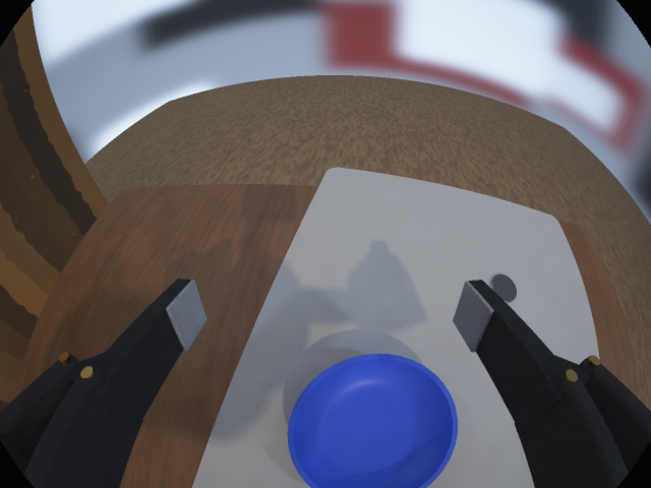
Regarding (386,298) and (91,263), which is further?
(91,263)

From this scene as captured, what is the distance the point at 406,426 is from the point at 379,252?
12.2 centimetres

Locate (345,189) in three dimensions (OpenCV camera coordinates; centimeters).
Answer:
(1.9, -5.3, 22.8)

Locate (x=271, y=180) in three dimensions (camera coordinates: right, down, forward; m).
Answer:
(-0.310, -0.363, 1.293)

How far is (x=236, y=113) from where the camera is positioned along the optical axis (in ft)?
7.410

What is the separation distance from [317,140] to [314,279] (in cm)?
162.6

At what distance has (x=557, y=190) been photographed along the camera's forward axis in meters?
1.224

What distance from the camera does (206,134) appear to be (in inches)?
75.50

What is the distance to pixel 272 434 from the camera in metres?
0.098

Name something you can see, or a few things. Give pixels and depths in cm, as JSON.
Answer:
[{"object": "coin", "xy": [504, 288], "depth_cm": 14.5}, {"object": "bowl", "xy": [372, 425], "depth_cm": 9.8}]

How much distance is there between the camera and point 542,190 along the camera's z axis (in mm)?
1211

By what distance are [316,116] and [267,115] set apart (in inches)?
21.10

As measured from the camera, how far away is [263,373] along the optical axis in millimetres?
123

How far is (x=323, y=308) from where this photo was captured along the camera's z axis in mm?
150

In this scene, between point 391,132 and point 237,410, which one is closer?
point 237,410

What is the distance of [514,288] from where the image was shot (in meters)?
0.144

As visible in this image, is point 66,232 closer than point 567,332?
No

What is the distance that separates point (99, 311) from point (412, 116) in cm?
246.0
